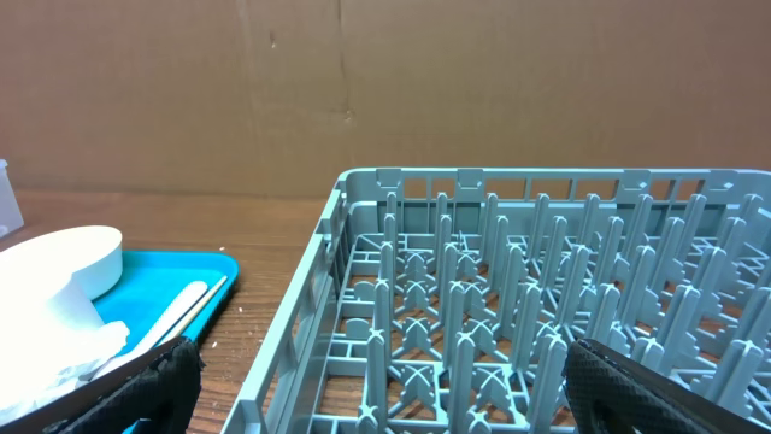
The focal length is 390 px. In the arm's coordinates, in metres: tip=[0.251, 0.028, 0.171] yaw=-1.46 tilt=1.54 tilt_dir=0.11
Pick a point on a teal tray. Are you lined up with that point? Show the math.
Teal tray: pixel (159, 271)
Where the gripper would land, going straight down: below the image
Gap right in the image ≈ -0.262 m
Gap up in the image ≈ 0.302 m
Image right, in the arm's axes = (cos(yaw), sin(yaw)) = (cos(-1.46), sin(-1.46)) = (0.111, -0.994)
Image up, in the arm's axes = (-sin(yaw), cos(yaw)) = (0.994, 0.111)
Move = gap right × image right + gap up × image up = -0.262 × (0.111, -0.994) + 0.302 × (0.994, 0.111) = (0.271, 0.294) m
New position = tip + move = (0.251, 0.028) + (0.271, 0.294) = (0.522, 0.322) m
Distance to move = √(0.271² + 0.294²) = 0.400 m
Lined up (within 0.02 m)? 0.400 ≥ 0.02, so no
